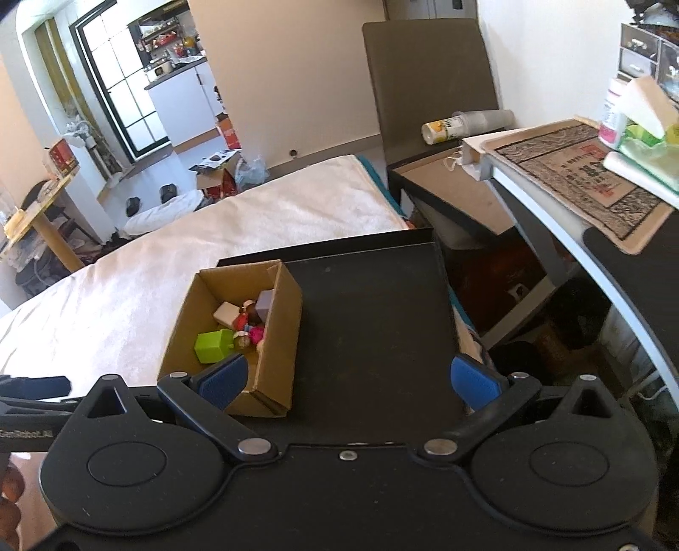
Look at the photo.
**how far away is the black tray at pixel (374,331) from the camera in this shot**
44.1 cm

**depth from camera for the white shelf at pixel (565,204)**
22.3 cm

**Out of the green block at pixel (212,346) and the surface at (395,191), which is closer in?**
The green block at pixel (212,346)

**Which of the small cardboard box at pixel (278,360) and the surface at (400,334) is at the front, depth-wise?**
The small cardboard box at pixel (278,360)

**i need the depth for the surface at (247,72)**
126.3 cm

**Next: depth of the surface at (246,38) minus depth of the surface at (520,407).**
106.3 cm

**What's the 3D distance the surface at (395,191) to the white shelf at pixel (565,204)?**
53.8 cm

